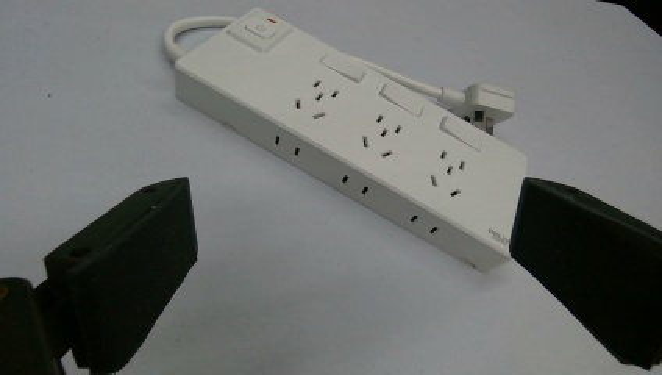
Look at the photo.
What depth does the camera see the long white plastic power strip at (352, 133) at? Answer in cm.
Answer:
19.3
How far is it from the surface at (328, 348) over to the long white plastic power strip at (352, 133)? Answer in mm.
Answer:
111
